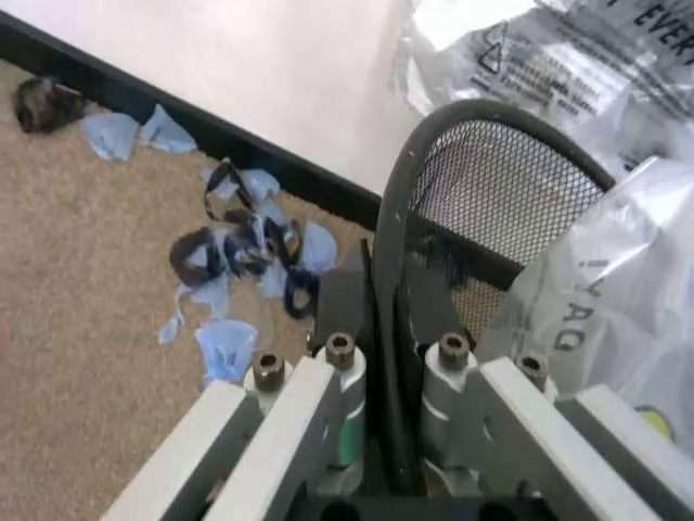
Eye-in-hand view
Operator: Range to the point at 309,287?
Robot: Estimated at 435 millimetres.
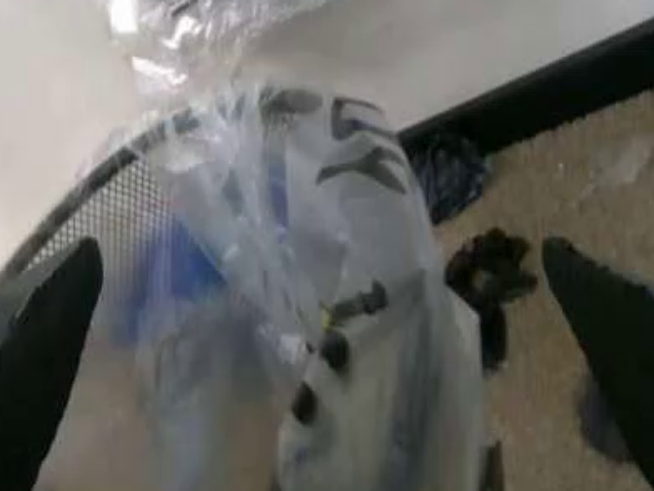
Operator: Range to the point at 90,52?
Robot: Estimated at 485 millimetres.
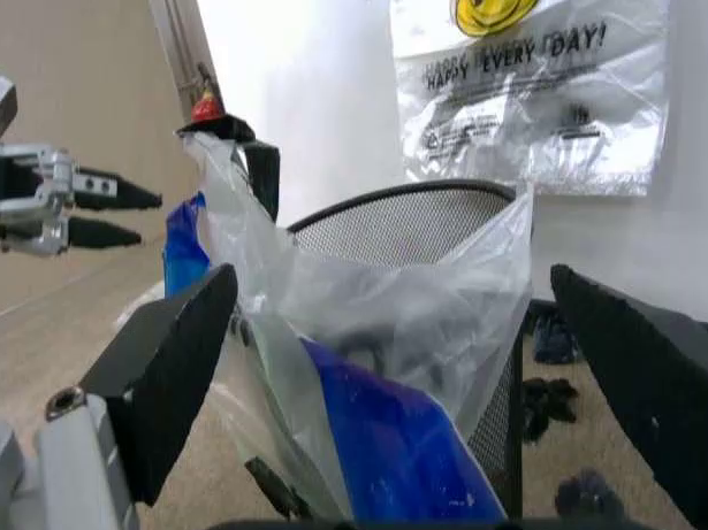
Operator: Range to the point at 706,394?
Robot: Estimated at 71 millimetres.
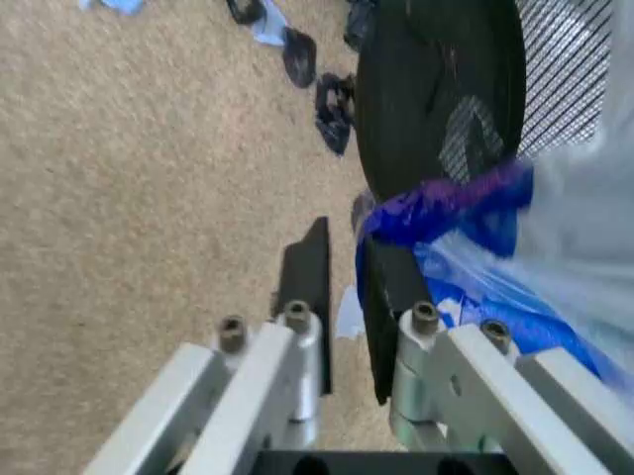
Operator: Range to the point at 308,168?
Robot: Estimated at 423 millimetres.
